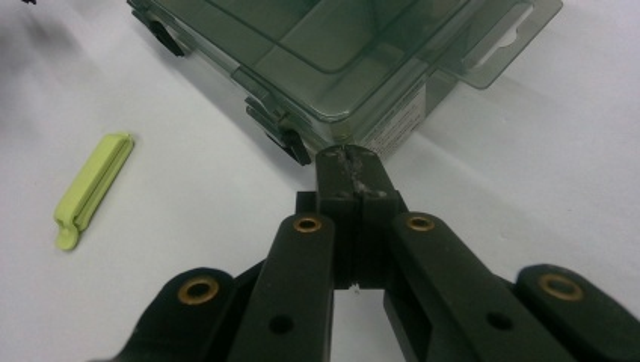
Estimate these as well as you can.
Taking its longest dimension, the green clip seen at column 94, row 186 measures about 7 cm.
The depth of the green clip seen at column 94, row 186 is 17 cm.
